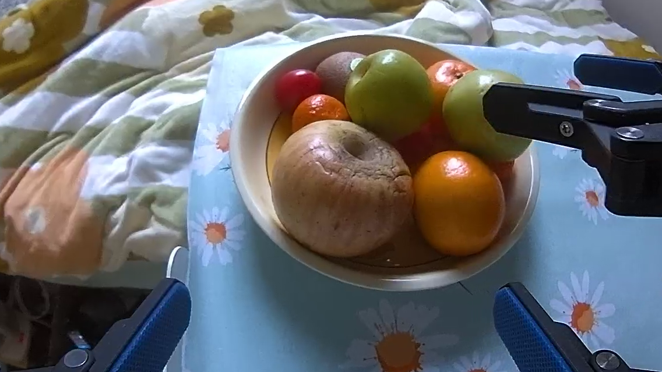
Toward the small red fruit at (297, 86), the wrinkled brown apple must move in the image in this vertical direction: up.
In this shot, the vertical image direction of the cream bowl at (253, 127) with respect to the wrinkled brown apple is up.
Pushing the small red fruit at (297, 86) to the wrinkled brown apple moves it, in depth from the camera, closer
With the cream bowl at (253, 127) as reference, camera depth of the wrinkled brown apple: closer.
